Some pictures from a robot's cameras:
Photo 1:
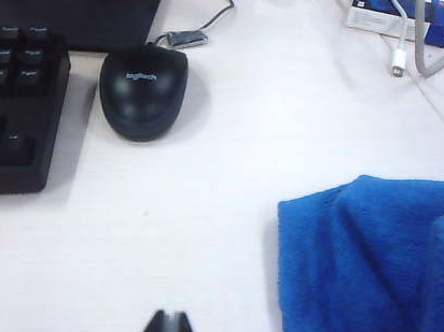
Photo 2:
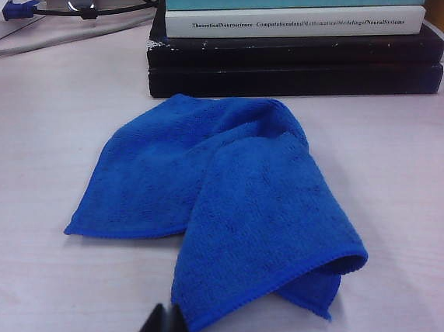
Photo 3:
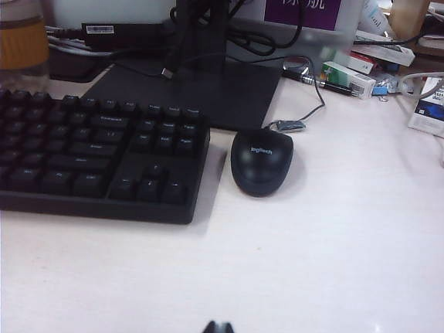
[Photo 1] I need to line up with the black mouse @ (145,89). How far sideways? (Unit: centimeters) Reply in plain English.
Measured sideways from the fingers, the position of the black mouse @ (145,89) is 4.1 cm to the left.
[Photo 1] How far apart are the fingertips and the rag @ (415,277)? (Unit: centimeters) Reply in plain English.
Measured from the fingertips, the rag @ (415,277) is 16.4 cm away.
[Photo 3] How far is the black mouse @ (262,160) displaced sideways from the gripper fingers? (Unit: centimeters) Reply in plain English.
The arm's lateral step to align the jaws with the black mouse @ (262,160) is 1.5 cm to the right.
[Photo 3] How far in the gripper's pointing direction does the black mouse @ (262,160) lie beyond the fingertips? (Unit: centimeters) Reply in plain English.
Along the gripper's pointing direction, the black mouse @ (262,160) lies ahead of the fingertips by 23.1 cm.
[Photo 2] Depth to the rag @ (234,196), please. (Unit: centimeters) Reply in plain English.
The z-distance from the camera to the rag @ (234,196) is 20.4 cm.
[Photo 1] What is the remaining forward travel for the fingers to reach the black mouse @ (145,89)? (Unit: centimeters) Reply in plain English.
Along the tool axis, the black mouse @ (145,89) sits beyond the tool tip by 22.7 cm.
